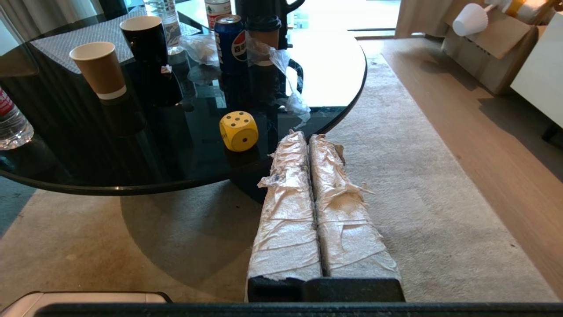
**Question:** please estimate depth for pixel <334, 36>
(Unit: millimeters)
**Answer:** ~811 millimeters

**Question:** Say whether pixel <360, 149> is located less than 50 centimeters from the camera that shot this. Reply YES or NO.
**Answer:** NO

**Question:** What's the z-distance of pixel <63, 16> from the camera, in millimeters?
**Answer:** ~1542 millimeters

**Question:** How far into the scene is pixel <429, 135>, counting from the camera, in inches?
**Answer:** ~46.3 inches

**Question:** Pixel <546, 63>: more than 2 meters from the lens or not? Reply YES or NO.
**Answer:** NO

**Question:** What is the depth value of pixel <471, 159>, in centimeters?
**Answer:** ~107.8 centimeters

